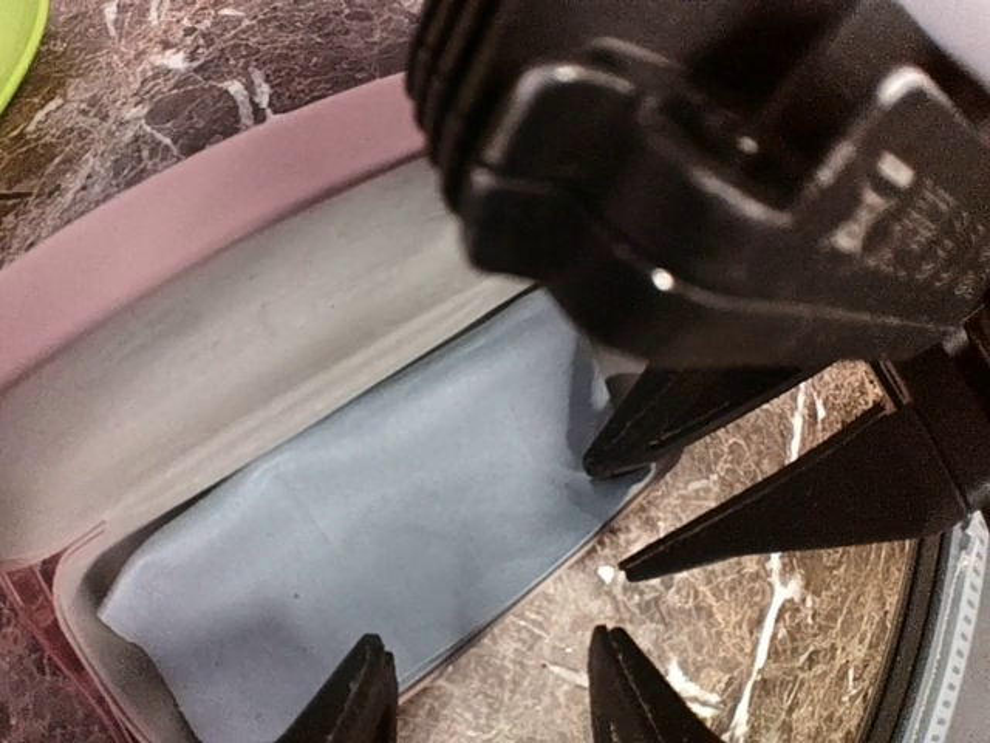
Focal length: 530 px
To center the light blue cloth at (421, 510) on the gripper's axis, what sideways and vertical motion is required? In millimeters, please. Answer in a sentence.
Answer: 17 millimetres left and 8 millimetres up should do it.
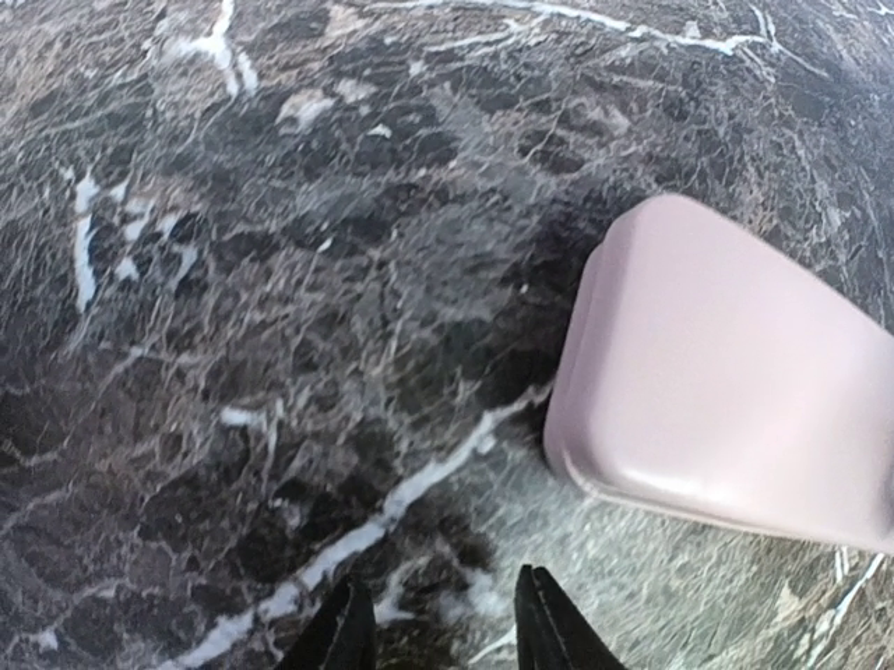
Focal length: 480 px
To center the pink case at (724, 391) on the gripper's axis, what sideways and vertical motion is required? In millimeters, please. Answer in a sentence.
Answer: 59 millimetres right and 40 millimetres up should do it.
